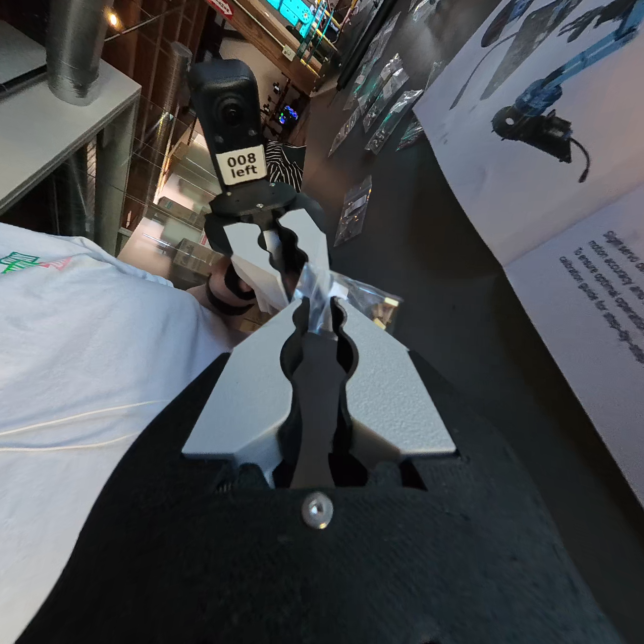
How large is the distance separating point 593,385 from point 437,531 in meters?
0.072

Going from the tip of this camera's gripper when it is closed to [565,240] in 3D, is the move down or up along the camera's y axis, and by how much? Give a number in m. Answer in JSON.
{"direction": "up", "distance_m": 0.018}

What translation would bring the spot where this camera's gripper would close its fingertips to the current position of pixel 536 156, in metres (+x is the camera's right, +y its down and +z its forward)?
(0.091, -0.055, -0.041)

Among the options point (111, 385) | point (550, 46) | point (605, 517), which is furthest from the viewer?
point (111, 385)

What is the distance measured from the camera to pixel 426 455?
6.3 centimetres

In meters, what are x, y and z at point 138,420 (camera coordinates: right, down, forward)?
(-0.131, 0.070, 0.194)

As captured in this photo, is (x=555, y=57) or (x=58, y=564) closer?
(x=555, y=57)

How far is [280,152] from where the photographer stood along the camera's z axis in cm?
202.8

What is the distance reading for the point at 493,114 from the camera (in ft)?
0.459

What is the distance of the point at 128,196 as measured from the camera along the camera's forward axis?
4.541 meters

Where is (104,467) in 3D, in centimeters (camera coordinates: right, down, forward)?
(-13.8, 9.2, 17.1)

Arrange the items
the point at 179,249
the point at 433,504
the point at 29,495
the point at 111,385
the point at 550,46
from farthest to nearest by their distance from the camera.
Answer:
the point at 179,249 > the point at 111,385 > the point at 29,495 > the point at 550,46 > the point at 433,504

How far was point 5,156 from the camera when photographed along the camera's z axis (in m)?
2.091

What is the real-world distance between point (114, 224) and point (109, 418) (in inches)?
217.53

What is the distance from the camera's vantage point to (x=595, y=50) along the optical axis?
10.6 centimetres

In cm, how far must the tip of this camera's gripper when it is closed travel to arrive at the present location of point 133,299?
20.1

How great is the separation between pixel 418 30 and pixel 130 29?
221.48 inches

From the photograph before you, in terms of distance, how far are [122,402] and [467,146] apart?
27.5cm

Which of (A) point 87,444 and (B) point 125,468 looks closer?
(B) point 125,468

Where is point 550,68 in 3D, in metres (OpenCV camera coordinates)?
(0.102, -0.113, 0.121)

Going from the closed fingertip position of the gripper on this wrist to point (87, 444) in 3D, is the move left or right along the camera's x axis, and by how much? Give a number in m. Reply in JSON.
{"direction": "left", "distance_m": 0.149}

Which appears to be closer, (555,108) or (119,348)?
(555,108)

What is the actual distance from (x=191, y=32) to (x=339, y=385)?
285.02 inches

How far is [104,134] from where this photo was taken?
3439mm

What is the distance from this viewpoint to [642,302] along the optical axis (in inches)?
3.10

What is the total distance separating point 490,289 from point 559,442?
0.064 meters

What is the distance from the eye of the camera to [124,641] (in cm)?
3.7
